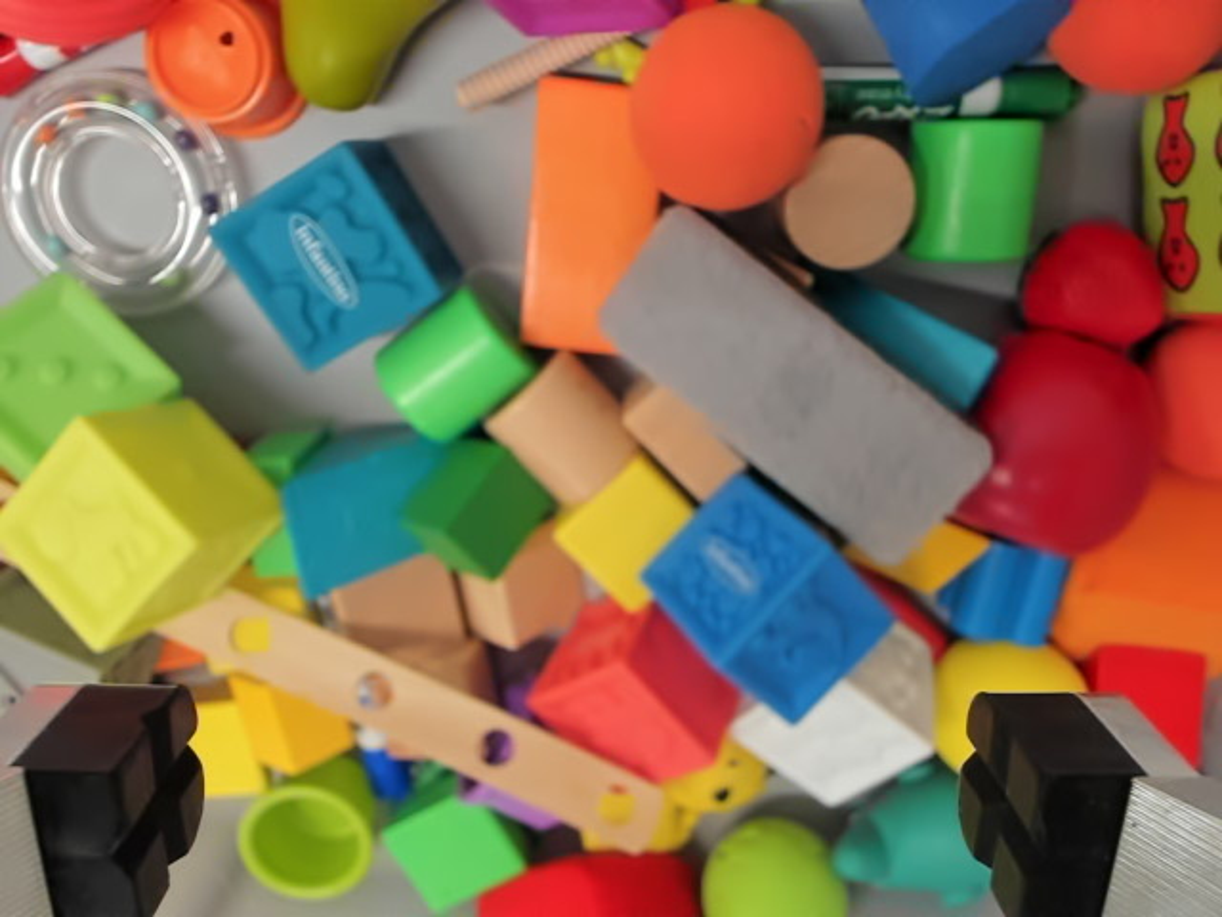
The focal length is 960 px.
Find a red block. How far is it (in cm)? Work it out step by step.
Position in the image: (631, 692)
Opposite edges: (558, 646), (727, 730)
Size in pixels = √((727 - 558)² + (730 - 646)²) = 189 px
Real size ≈ 7.4 cm
Distance = focal length × real size / size in pixels = 960 × 7.4 / 189 = 37.6 cm
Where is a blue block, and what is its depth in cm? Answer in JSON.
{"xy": [768, 597], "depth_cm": 30.4}
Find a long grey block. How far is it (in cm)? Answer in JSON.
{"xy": [793, 383], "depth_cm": 30.4}
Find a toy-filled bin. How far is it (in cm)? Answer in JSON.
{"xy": [230, 354], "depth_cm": 37.4}
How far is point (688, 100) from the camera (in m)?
0.279
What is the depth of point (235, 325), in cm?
37.0
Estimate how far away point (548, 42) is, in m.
0.319
